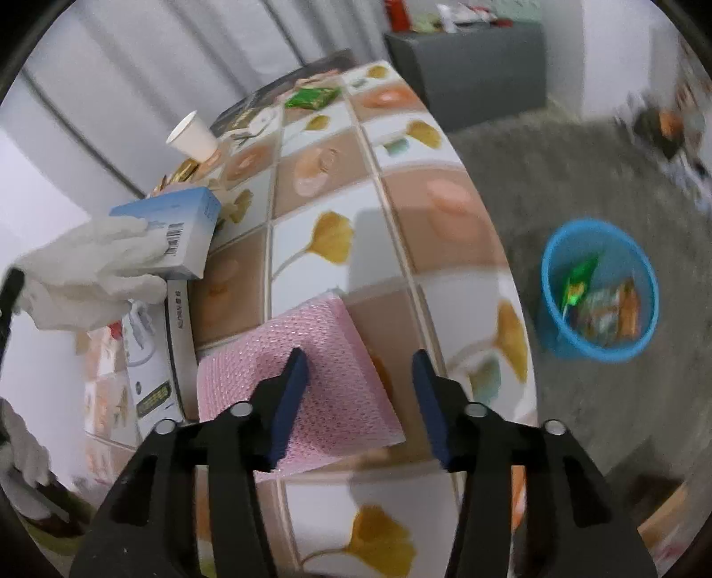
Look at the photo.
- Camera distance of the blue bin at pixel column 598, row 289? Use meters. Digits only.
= 0.412
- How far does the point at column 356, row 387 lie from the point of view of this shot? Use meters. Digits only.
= 0.135
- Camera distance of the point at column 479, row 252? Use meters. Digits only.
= 0.168
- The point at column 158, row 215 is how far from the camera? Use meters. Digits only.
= 0.184
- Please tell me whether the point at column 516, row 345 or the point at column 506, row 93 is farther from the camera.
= point at column 506, row 93
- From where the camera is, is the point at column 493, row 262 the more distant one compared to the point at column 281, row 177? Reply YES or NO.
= NO.
